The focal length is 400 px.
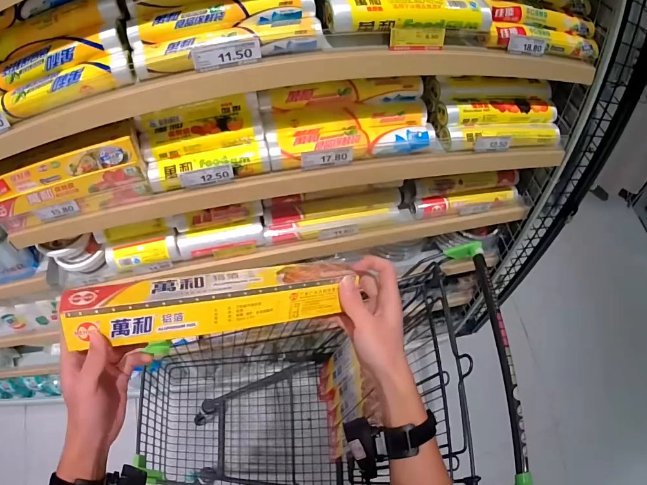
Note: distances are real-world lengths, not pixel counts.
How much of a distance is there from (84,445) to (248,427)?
806mm

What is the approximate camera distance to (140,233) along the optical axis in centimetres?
79.6

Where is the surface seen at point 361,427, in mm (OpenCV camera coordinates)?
(51, 206, 419)

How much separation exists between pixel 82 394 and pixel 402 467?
0.343m

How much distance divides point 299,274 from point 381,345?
11.7 centimetres

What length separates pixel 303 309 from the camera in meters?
0.431

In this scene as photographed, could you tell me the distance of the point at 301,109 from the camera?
66.9 cm

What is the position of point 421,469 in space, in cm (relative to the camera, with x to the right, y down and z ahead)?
(11.9, 23.5, 37.1)

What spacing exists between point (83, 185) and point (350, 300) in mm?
484

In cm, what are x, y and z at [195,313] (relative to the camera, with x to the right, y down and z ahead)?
(-12.3, 6.9, 37.0)

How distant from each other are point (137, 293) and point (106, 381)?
116 mm

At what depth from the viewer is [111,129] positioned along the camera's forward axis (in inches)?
22.45

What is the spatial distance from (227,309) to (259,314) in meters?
0.036

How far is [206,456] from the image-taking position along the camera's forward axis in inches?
38.07

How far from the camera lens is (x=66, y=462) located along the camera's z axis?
291mm

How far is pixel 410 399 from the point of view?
40.1 cm

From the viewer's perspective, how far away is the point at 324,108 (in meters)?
0.676

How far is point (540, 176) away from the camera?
0.935 m
